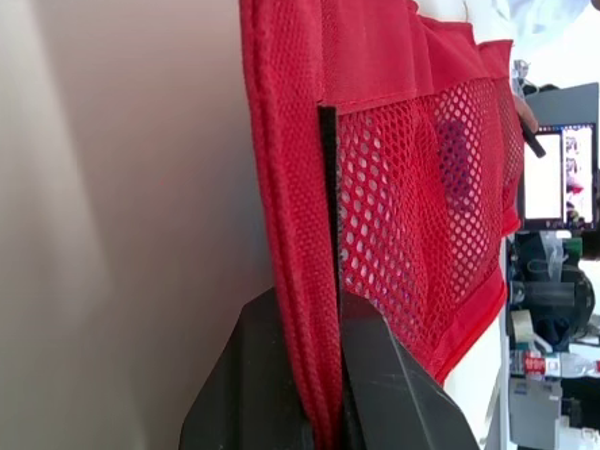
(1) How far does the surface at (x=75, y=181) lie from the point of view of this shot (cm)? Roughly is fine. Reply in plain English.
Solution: In camera coordinates, the surface at (x=75, y=181) has a depth of 7 cm.
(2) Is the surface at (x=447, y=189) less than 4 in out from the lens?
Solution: nope
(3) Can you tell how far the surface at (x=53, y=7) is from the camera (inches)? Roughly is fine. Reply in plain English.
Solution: In camera coordinates, the surface at (x=53, y=7) has a depth of 3 in.
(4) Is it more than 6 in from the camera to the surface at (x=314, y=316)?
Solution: nope
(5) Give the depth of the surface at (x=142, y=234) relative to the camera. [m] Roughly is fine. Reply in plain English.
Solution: The surface at (x=142, y=234) has a depth from the camera of 0.08 m.
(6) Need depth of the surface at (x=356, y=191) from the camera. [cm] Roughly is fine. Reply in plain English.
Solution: Along the camera's viewing axis, the surface at (x=356, y=191) is 12 cm out.
